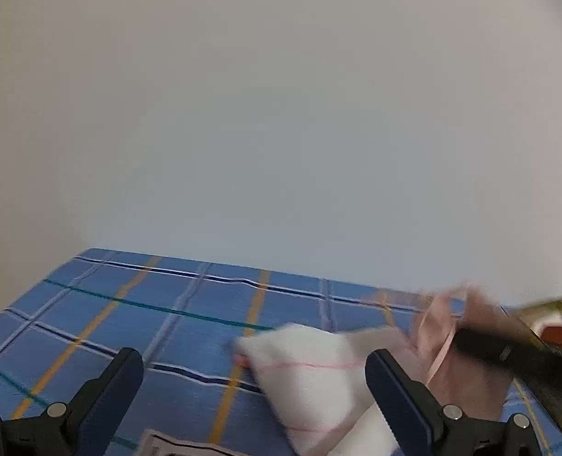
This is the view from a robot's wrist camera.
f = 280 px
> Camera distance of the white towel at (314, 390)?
approximately 162 millimeters
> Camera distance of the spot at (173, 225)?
approximately 383 millimeters
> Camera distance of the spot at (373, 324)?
approximately 300 millimeters
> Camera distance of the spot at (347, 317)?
approximately 307 millimeters
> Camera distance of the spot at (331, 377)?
approximately 167 millimeters
